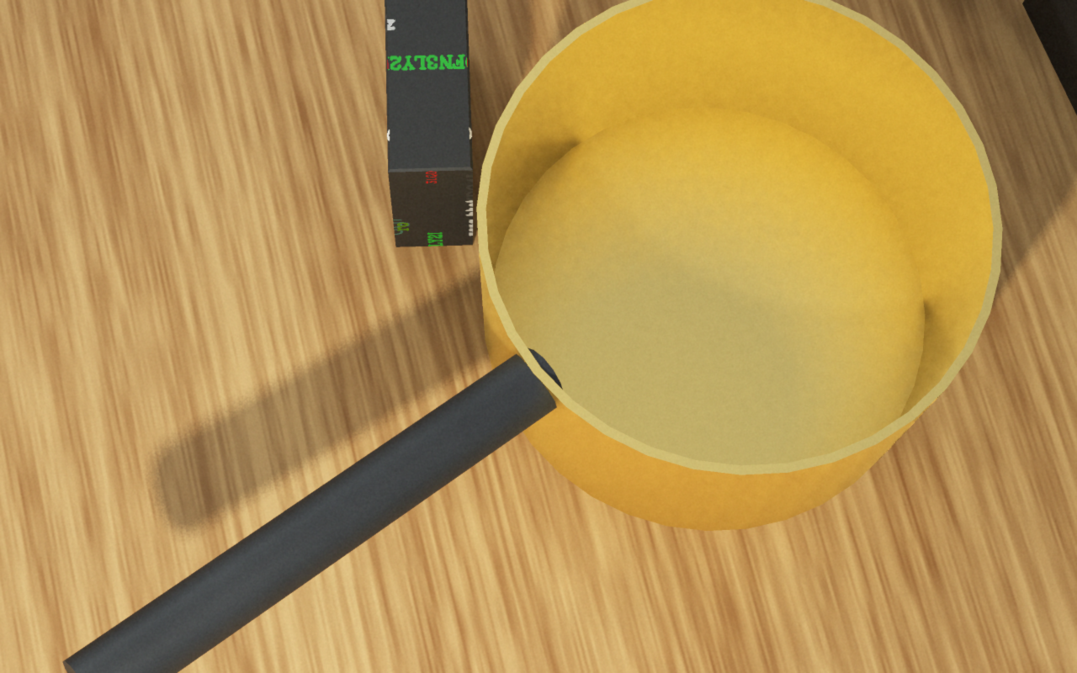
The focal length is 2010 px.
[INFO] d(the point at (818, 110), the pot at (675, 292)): 0.085 meters
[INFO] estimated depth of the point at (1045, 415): 0.732 meters
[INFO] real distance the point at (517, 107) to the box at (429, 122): 0.035 meters
